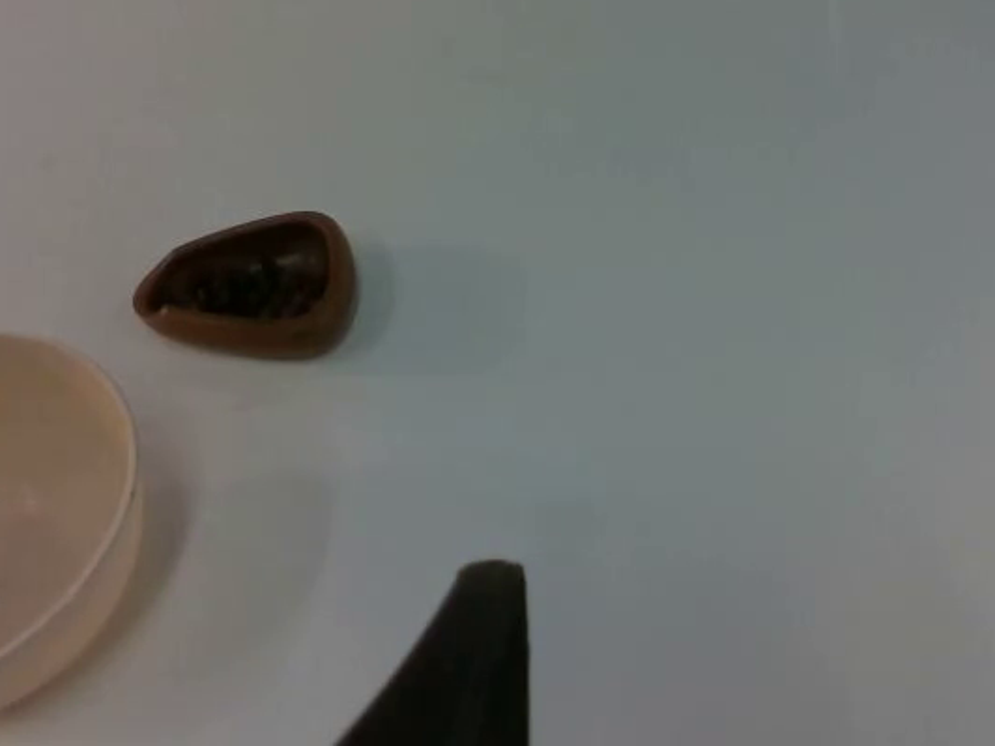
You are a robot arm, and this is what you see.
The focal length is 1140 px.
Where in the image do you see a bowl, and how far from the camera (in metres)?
(43, 503), 0.453 m
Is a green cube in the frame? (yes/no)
no
